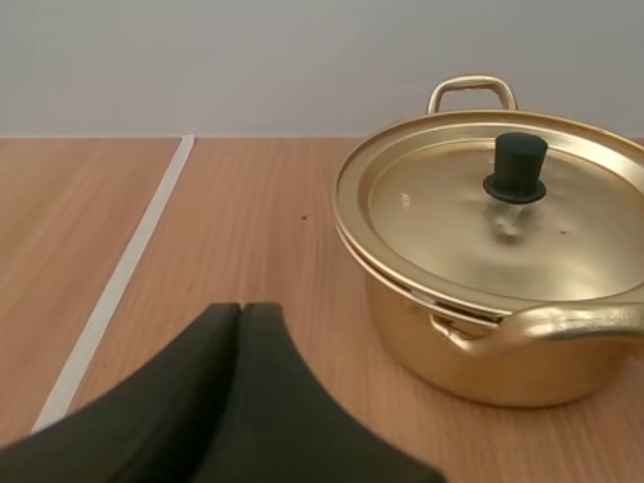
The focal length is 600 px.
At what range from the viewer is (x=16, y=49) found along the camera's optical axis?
460mm

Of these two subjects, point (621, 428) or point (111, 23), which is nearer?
point (621, 428)

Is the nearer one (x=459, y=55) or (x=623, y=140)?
(x=623, y=140)

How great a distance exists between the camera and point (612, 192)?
0.939 ft

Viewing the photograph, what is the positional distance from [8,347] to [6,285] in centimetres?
5.4

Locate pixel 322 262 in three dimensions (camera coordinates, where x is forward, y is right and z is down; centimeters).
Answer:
(36.3, 0.0, 1.2)

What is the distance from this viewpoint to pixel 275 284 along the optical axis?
348 millimetres

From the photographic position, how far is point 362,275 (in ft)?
1.15

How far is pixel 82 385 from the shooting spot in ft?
0.95

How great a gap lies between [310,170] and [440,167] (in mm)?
158

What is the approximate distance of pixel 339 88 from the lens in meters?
0.47

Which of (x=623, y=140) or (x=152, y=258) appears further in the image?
(x=152, y=258)

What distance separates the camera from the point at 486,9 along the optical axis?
0.42 m

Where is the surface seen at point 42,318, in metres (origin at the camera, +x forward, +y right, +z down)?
(0.328, -0.154, 0.042)

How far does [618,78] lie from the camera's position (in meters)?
0.45

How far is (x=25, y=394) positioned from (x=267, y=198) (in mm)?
200

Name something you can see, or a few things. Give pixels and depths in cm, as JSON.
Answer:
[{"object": "pot", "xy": [525, 347], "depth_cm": 21.3}]

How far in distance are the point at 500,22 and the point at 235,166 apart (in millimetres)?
226
